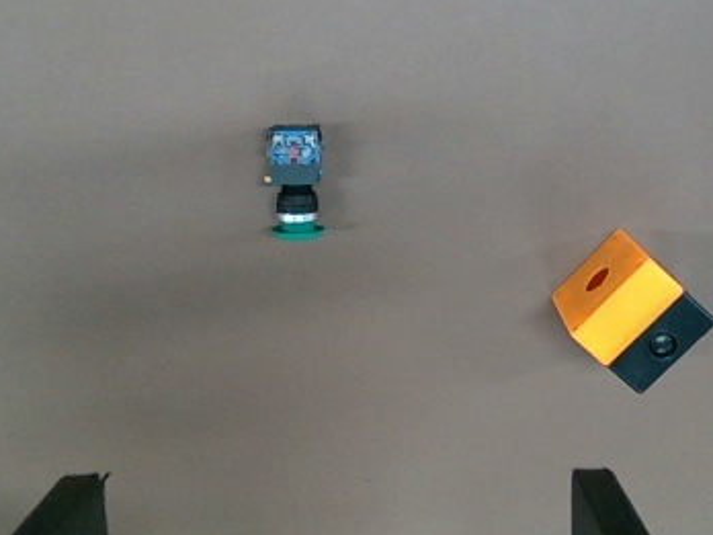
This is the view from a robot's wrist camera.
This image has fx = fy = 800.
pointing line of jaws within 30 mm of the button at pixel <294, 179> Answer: no
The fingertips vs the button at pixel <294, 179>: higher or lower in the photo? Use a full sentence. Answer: The fingertips are lower in the photo.
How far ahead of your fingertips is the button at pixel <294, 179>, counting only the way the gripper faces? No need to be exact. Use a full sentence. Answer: The button at pixel <294, 179> lies ahead of the gripper tips, along the gripper axis, by 38 cm.
